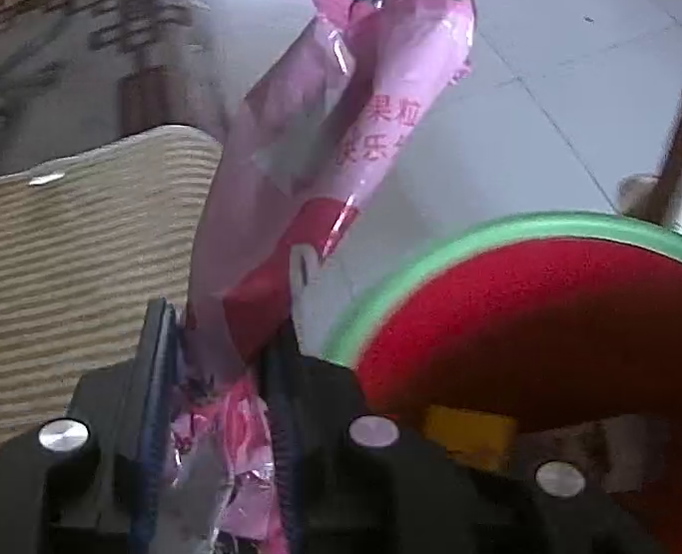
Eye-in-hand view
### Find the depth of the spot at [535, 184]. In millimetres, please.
1291

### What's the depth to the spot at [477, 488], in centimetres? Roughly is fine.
8

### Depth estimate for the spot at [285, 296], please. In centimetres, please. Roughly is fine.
10

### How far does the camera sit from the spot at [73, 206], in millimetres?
419

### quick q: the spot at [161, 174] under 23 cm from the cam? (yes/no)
No.

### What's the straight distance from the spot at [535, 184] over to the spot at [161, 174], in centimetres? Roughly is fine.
104

